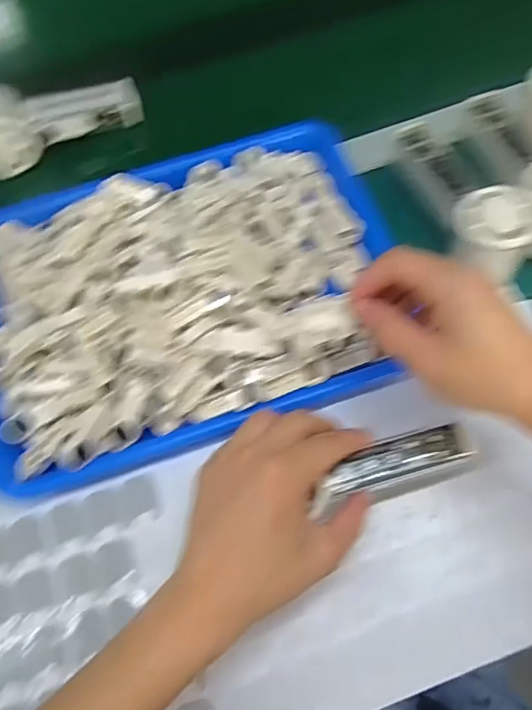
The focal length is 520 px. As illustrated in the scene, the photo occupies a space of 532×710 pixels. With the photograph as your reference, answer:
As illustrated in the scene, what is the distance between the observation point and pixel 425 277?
28.3cm

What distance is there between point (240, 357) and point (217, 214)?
128mm

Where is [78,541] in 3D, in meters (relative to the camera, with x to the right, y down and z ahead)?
(-0.129, 0.129, 0.358)

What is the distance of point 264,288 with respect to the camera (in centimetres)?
40.6

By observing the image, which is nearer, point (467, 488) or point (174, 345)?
point (467, 488)

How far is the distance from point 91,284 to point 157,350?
0.076 m

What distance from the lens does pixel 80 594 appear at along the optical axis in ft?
1.135

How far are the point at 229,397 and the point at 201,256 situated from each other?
0.117 m

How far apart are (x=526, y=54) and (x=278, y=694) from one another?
116.8 cm

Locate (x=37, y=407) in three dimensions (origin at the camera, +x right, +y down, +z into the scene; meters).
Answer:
(-0.167, 0.039, 0.385)

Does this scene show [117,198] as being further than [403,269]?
Yes

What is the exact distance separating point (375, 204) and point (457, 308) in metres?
0.196

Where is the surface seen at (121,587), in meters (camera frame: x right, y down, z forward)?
(-0.099, 0.158, 0.351)

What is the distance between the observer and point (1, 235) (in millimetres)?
445

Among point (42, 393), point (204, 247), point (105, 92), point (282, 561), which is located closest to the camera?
point (282, 561)

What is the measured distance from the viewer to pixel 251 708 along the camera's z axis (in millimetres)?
310

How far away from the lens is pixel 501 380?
27.1 cm

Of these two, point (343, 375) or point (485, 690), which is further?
point (485, 690)

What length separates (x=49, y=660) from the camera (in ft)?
1.100

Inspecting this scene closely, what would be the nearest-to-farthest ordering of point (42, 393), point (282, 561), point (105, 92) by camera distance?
point (282, 561) → point (42, 393) → point (105, 92)

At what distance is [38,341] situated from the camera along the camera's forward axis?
15.25 inches

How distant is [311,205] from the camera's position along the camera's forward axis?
444 mm

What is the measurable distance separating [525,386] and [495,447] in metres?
0.097
